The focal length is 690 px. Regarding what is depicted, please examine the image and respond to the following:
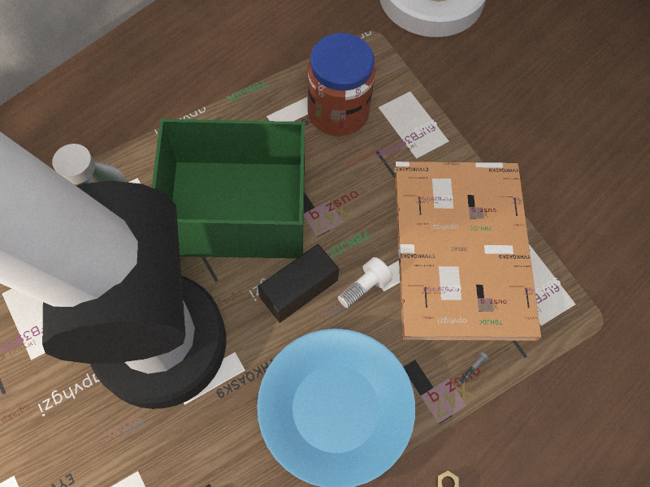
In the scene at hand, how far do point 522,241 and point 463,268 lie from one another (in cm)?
7.2

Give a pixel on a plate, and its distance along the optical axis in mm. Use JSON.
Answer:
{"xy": [335, 408], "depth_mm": 666}

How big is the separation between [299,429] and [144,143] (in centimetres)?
36.5

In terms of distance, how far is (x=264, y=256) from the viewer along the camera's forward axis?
0.727 m

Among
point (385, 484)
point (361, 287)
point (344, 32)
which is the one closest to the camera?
point (385, 484)

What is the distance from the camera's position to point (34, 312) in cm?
70.1

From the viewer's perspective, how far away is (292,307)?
0.687 m

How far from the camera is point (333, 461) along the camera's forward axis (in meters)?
0.642

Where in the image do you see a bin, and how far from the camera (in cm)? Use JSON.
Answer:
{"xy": [234, 186], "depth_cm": 76.2}

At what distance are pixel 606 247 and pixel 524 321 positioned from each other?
13.9 centimetres

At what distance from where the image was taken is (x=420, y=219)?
2.426ft

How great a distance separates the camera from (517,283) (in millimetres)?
713

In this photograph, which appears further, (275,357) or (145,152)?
(145,152)

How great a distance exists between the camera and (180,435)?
0.656 m

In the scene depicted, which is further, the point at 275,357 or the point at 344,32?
the point at 344,32

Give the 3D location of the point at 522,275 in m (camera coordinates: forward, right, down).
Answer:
(0.716, 0.204, 0.033)

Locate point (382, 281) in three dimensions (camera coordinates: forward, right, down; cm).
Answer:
(69.8, 5.8, 3.8)

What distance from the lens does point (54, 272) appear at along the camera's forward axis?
1.363ft

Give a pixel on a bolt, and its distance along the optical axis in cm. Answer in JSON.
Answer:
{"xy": [366, 281], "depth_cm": 70.0}

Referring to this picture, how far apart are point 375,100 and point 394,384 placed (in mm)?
340
